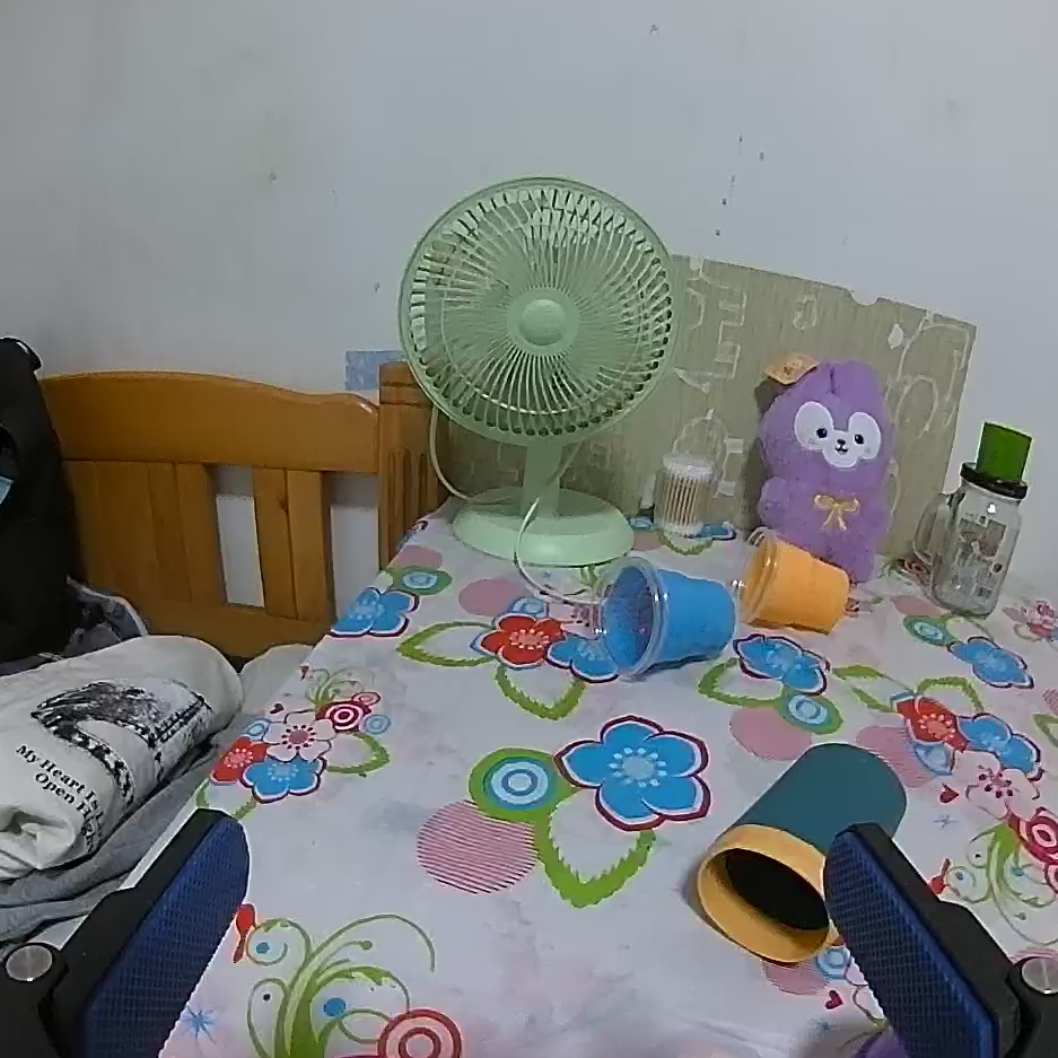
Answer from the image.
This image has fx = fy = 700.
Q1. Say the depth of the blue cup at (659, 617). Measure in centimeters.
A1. Its depth is about 42.9 centimeters.

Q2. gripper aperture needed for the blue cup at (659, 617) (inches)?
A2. About 2.5 inches.

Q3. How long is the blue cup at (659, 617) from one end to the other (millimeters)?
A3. It comes to about 92 millimeters.

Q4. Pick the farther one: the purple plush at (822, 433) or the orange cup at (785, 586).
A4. Looks like the purple plush.

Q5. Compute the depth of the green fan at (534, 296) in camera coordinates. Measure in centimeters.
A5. 47.3 centimeters from the camera.

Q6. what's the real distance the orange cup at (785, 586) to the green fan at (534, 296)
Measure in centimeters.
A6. approx 28.9 centimeters

